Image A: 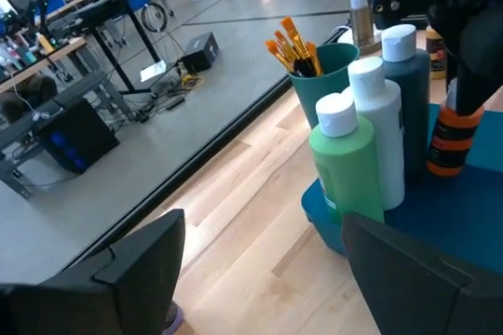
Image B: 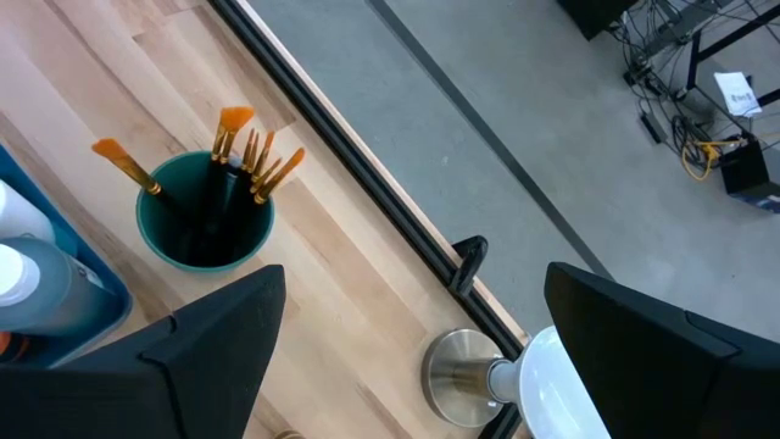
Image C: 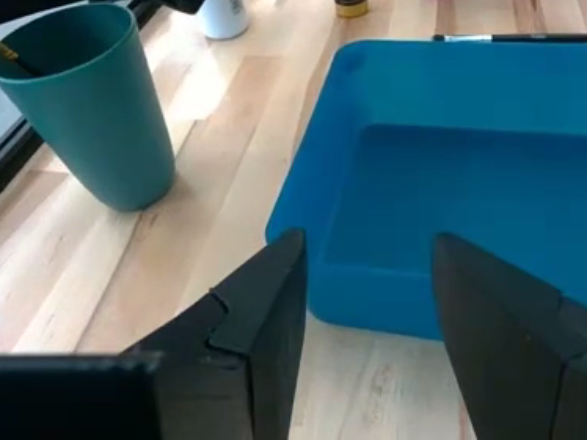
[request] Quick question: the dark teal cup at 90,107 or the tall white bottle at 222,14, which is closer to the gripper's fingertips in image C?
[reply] the dark teal cup
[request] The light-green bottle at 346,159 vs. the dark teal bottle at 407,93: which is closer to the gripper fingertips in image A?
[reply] the light-green bottle
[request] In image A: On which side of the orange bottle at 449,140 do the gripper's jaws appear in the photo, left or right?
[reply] left
